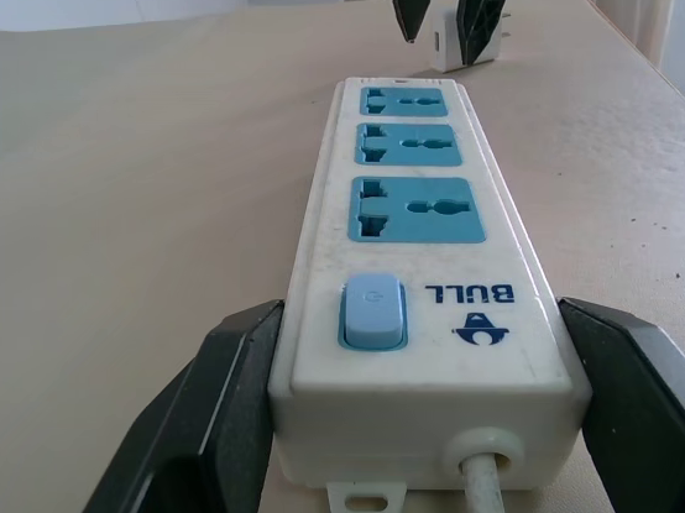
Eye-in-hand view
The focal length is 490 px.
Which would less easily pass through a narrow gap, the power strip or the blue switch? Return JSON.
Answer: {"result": "the power strip"}
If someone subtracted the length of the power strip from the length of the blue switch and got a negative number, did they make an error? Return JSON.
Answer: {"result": "no"}
